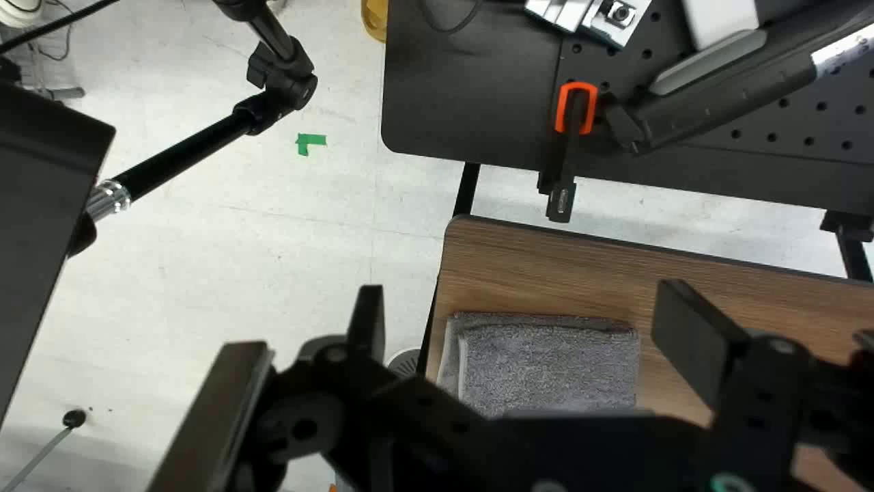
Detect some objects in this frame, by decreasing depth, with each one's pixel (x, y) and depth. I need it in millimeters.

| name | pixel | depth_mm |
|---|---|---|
| green tape piece | [303, 140] | 1224 |
| gray towel | [496, 364] | 480 |
| black orange clamp | [577, 101] | 386 |

